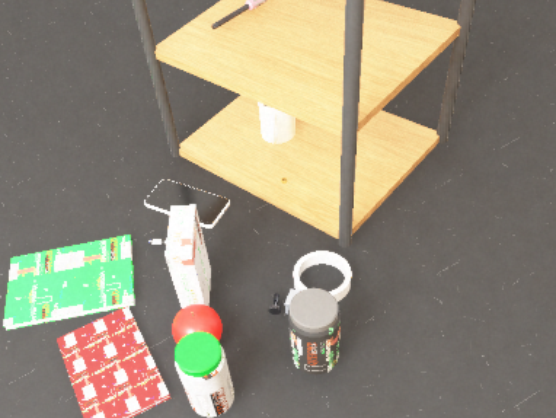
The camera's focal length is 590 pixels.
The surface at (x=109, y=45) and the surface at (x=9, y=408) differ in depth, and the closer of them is the surface at (x=9, y=408).
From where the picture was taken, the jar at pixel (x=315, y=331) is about 0.78 m away.
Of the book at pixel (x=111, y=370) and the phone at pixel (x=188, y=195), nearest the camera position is the book.
